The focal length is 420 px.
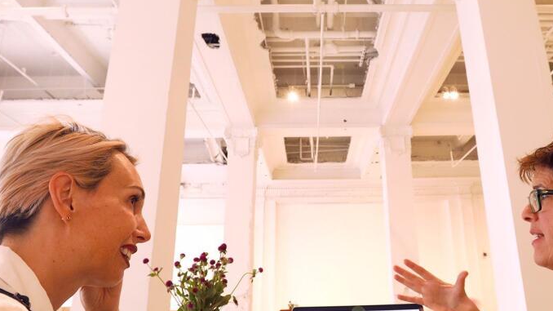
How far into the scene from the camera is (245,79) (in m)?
6.65

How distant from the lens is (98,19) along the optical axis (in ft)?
18.0

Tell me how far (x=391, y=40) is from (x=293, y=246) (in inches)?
272

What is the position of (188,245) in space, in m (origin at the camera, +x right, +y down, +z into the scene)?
(-2.41, 2.53, 11.81)

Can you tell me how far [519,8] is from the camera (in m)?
3.12

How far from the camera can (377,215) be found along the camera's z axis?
11.5 meters

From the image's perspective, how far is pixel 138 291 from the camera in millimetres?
2593

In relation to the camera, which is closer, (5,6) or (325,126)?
(5,6)

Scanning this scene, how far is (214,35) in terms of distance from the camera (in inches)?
207

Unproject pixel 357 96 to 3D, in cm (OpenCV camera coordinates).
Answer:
(152, -106, 773)

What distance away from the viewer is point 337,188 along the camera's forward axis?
1158 cm

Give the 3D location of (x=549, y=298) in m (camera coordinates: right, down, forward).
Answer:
(1.68, 0.88, 2.38)

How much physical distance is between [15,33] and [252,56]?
3497 millimetres

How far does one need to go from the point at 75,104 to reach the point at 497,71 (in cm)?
682

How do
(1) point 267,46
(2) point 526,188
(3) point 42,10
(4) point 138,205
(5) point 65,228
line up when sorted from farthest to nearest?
(1) point 267,46, (3) point 42,10, (2) point 526,188, (4) point 138,205, (5) point 65,228

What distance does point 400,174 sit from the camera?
297 inches

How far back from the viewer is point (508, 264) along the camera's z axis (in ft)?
8.51

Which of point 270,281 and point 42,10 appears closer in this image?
point 42,10

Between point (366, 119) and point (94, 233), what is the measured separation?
23.4 ft

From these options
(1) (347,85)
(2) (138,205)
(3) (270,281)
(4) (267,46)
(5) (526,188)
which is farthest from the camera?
(3) (270,281)

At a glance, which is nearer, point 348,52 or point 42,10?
point 42,10

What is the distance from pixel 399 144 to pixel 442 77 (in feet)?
5.16

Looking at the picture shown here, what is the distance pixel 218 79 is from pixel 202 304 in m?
5.03
